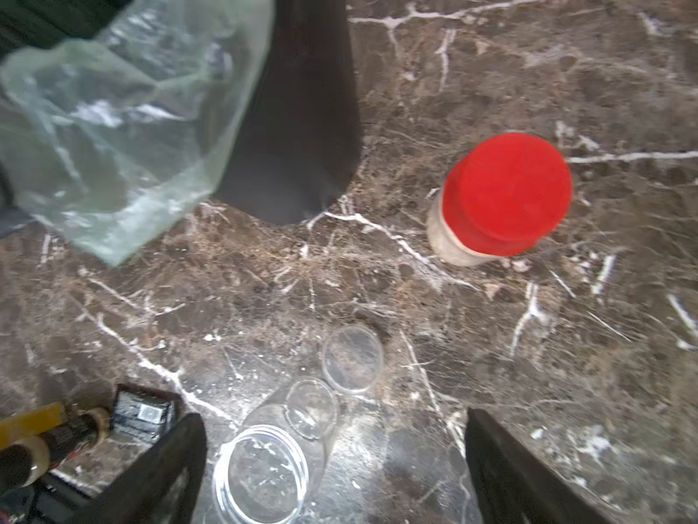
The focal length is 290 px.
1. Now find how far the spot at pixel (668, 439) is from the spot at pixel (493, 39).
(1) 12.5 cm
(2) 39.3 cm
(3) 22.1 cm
(2) 39.3 cm
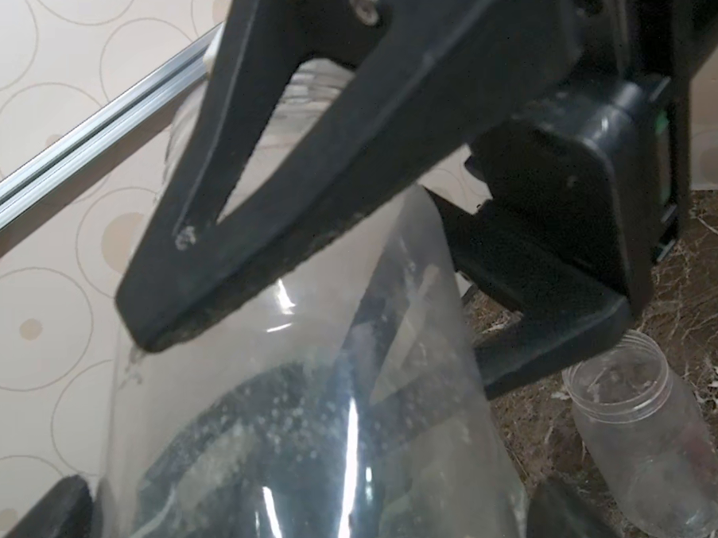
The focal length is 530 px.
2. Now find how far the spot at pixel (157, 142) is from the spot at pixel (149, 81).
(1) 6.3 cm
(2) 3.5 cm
(1) 6.3 cm
